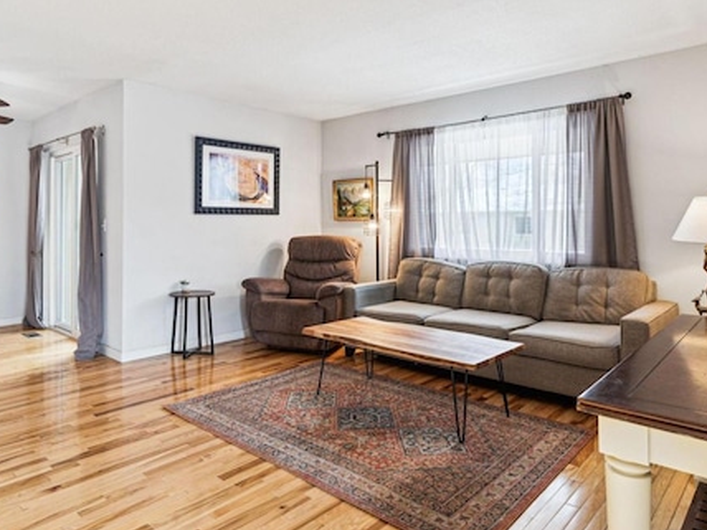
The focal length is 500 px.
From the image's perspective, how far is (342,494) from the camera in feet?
7.53

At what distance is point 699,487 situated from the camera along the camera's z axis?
2.08 meters

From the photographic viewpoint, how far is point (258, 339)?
5.03 meters

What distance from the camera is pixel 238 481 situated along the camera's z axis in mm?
2395

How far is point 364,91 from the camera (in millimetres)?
4831

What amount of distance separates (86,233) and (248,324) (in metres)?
1.81

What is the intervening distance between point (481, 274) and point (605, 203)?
3.71ft

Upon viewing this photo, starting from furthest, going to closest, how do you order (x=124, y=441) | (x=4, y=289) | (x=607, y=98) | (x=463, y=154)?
(x=4, y=289) → (x=463, y=154) → (x=607, y=98) → (x=124, y=441)

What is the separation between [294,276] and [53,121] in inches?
126

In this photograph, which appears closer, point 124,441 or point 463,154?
point 124,441

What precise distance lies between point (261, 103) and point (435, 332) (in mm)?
3166

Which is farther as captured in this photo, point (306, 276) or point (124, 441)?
point (306, 276)

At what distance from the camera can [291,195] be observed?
5.87 m

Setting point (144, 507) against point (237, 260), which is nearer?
point (144, 507)

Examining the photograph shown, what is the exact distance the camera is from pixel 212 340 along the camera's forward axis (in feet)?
15.6

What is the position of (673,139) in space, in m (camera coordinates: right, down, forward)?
(2.38, -0.94, 3.93)

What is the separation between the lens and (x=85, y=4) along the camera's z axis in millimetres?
2795

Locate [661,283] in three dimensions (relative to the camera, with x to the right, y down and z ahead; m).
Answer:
(2.34, 0.14, 4.01)

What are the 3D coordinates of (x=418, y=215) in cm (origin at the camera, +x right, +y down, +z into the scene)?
(66, -51, 522)

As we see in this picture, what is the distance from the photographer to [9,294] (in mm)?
5868

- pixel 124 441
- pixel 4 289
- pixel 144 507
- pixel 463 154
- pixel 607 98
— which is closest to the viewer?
pixel 144 507

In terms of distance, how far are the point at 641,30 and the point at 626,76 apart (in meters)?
0.67

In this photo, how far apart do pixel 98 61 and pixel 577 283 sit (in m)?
4.16
